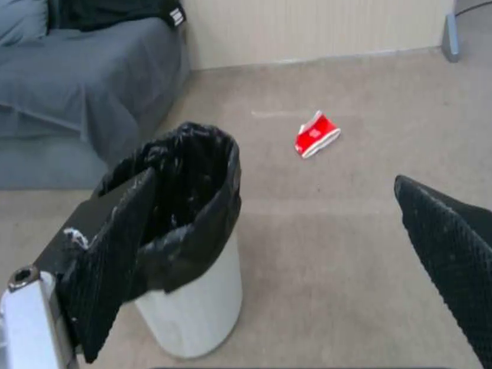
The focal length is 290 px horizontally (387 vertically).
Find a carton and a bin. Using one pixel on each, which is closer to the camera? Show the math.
Carton: pixel (316, 134), depth ≈ 92.4 cm
Bin: pixel (194, 302), depth ≈ 45.2 cm
Compare the depths: 45.2 < 92.4
Answer: bin
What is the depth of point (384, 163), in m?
0.820
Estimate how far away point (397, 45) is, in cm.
130.4
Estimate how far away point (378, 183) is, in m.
0.772
